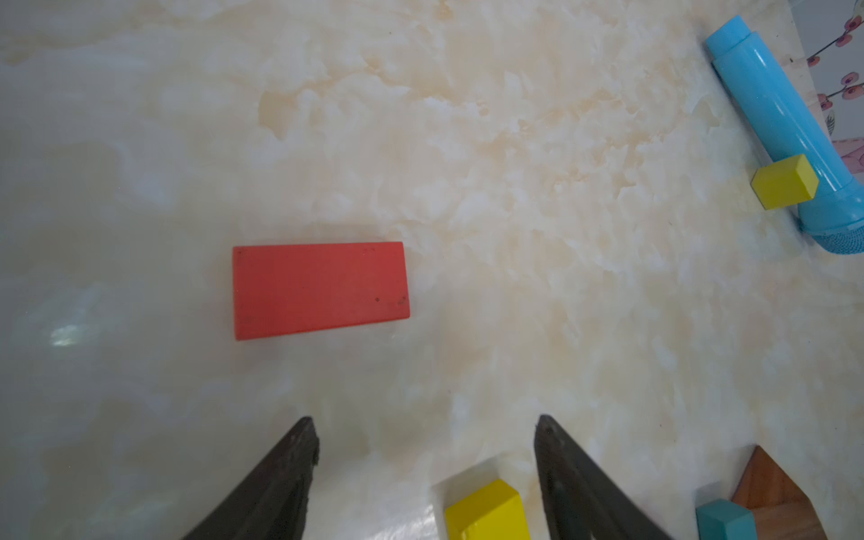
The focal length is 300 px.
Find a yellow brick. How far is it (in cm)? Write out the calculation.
Location: (486, 509)
Opposite edges: (446, 509), (523, 509)
Size in pixels = 523 - 446 = 77 px
Physical size ≈ 3.2 cm
Depth = focal length × physical size / size in pixels = 300 × 3.2 / 77 = 12.5 cm
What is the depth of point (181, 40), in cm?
11.8
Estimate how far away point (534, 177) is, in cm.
17.7
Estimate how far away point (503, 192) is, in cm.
16.6
